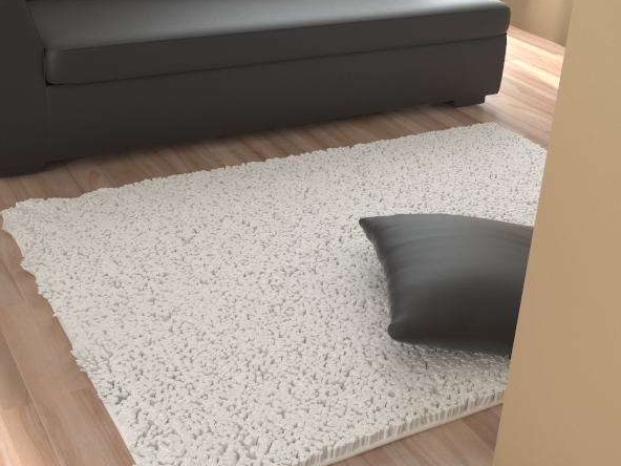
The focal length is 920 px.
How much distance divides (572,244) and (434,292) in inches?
44.5

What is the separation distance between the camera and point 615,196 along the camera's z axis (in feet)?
3.53

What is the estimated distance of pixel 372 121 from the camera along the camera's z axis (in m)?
3.81

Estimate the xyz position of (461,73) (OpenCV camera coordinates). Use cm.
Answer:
(64, -67, 388)

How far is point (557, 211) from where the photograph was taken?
1.16m

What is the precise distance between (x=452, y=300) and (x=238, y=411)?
0.58m

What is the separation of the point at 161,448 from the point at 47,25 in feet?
5.66

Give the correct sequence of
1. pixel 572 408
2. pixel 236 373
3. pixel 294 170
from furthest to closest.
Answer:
pixel 294 170, pixel 236 373, pixel 572 408

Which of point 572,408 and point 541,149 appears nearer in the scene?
point 572,408

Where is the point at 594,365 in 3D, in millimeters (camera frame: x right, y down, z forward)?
(350, 162, 1165)

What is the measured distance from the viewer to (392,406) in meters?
2.13

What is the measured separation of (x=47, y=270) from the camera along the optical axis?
8.43 feet

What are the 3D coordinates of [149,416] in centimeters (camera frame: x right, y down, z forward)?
(-35, 40, 206)

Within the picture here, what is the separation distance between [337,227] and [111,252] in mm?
697

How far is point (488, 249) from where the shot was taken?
244 cm

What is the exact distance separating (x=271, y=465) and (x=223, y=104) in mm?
1716

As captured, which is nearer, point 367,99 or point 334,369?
point 334,369

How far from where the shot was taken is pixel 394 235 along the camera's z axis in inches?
99.6

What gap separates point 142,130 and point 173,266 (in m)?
0.80

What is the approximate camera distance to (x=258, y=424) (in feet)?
6.74

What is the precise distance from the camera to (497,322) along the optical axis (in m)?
2.25

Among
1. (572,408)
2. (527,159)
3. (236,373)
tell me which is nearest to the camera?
(572,408)

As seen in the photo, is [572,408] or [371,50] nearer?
[572,408]
